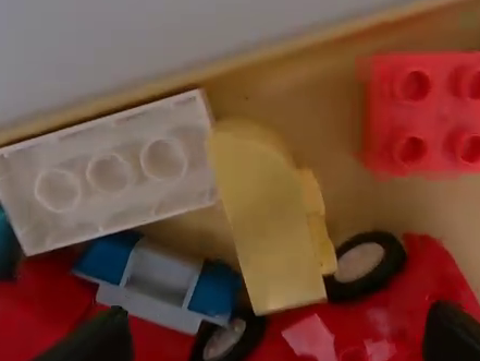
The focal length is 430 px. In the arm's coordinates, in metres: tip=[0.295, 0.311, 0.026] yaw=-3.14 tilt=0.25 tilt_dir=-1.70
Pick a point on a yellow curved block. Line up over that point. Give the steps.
Yellow curved block: at (265, 218)
Where the gripper would land: (276, 289)
Error right in the image ~ -0.003 m
Error up in the image ~ 0.020 m
Image right, in the arm's axes = (cos(yaw), sin(yaw)) = (cos(-3.14), sin(-3.14)) = (-1.000, -0.002)
Image up, in the arm's axes = (-sin(yaw), cos(yaw)) = (0.002, -1.000)
Move = error right * image right + error up * image up = -0.003 * (-1.000, -0.002) + 0.020 * (0.002, -1.000) = (0.003, -0.020) m
Goal = tip + move = (0.295, 0.311) + (0.003, -0.020) = (0.298, 0.291) m
Length of the move = sqrt(0.003**2 + (-0.020)**2) = 0.02022 m
Lined up already (within 0.02 m)? 0.02022 >= 0.02, so no
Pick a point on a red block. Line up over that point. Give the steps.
Red block: at (433, 112)
Where the gripper would land: (276, 289)
Error right in the image ~ 0.042 m
Error up in the image ~ 0.045 m
Image right, in the arm's axes = (cos(yaw), sin(yaw)) = (cos(-3.14), sin(-3.14)) = (-1.000, -0.002)
Image up, in the arm's axes = (-sin(yaw), cos(yaw)) = (0.002, -1.000)
Move = error right * image right + error up * image up = 0.042 * (-1.000, -0.002) + 0.045 * (0.002, -1.000) = (-0.042, -0.045) m
Goal = tip + move = (0.295, 0.311) + (-0.042, -0.045) = (0.253, 0.266) m
Length of the move = sqrt((-0.042)**2 + (-0.045)**2) = 0.062 m
Lined up already (within 0.02 m)? 0.062 >= 0.02, so no
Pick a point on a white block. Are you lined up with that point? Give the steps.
White block: at (103, 170)
Where the gripper would land: (276, 289)
Error right in the image ~ -0.050 m
Error up in the image ~ 0.028 m
Image right, in the arm's axes = (cos(yaw), sin(yaw)) = (cos(-3.14), sin(-3.14)) = (-1.000, -0.002)
Image up, in the arm's axes = (-sin(yaw), cos(yaw)) = (0.002, -1.000)
Move = error right * image right + error up * image up = -0.050 * (-1.000, -0.002) + 0.028 * (0.002, -1.000) = (0.050, -0.028) m
Goal = tip + move = (0.295, 0.311) + (0.050, -0.028) = (0.345, 0.283) m
Length of the move = sqrt(0.050**2 + (-0.028)**2) = 0.057 m
Lined up (within 0.02 m)? 0.057 >= 0.02, so no
